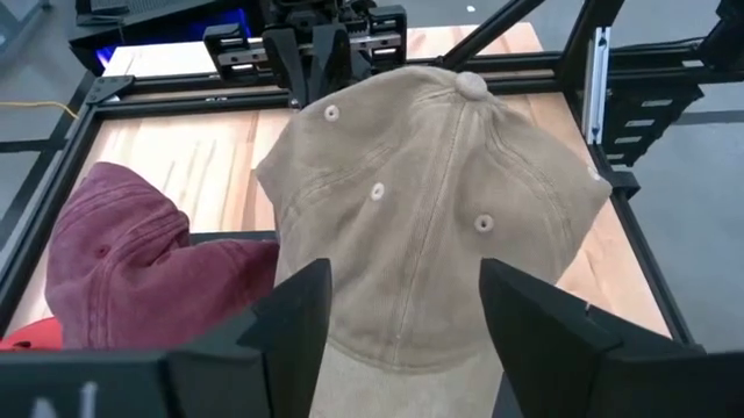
Compute the offset of the tan hat from the fingertips (where they meet when closed) in the camera frame, x forward, y left, z up, in millimetres.
(58, -10, 32)

Using camera axes x forward, y left, z up, what displacement in millimetres would take the gripper's fingertips to the top button?
(58, -33, 75)

